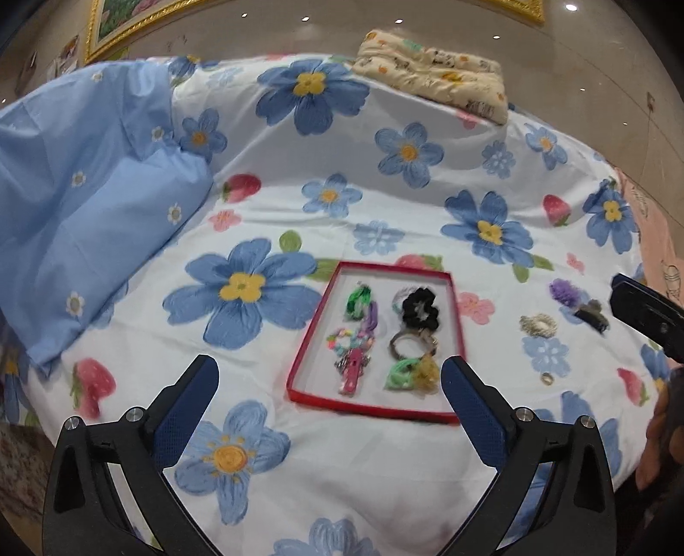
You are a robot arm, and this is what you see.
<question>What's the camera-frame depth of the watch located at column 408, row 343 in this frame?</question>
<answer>approx. 36.3 centimetres</answer>
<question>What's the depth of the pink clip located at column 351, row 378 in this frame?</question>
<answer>approx. 30.4 centimetres</answer>
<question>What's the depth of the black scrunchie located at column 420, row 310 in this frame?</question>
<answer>approx. 39.7 centimetres</answer>
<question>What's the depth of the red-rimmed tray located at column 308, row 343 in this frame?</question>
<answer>approx. 34.6 centimetres</answer>
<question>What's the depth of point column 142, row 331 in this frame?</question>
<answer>approx. 32.7 centimetres</answer>
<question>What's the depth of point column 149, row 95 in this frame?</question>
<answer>approx. 47.1 centimetres</answer>
